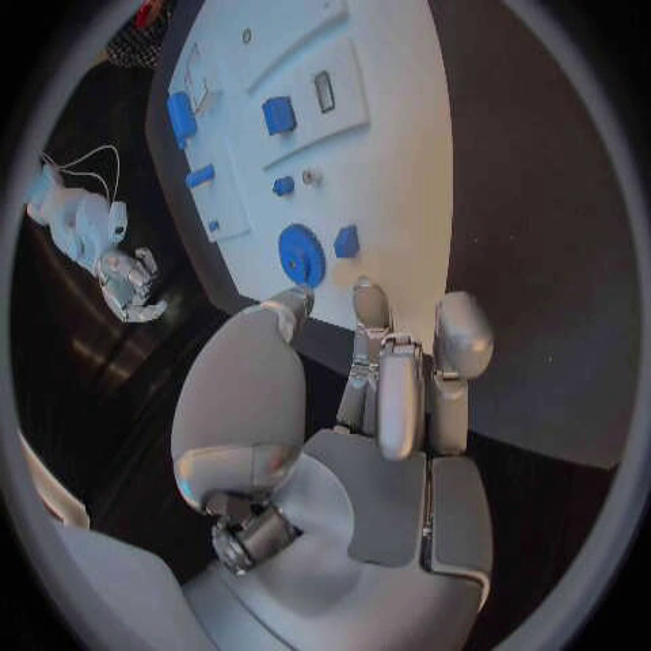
Which one is farther, camera-wise: the gear seen at (301,254) or the small blue cube seen at (347,240)?
Answer:
The gear
Which sits further from the lens, the spot at pixel (358,187) or the spot at pixel (311,343)?
Answer:
The spot at pixel (311,343)
Which object, the spot at pixel (300,280) or the spot at pixel (478,178), has more distance to the camera?
Answer:
The spot at pixel (300,280)
Using depth, how far is the gear seen at (301,254) from the small blue cube seen at (347,240) (millimetres)? A rough figure will do.
Answer:
58 mm
Give the depth of the spot at pixel (403,205) relative to the camera. Report lengths in millimetres. A rough figure will do.
Answer:
112 mm
Tell me how far it is between the spot at pixel (403,205) and the spot at pixel (311,343). Report lengths in millimetres. A rough figure will do.
Answer:
234 mm
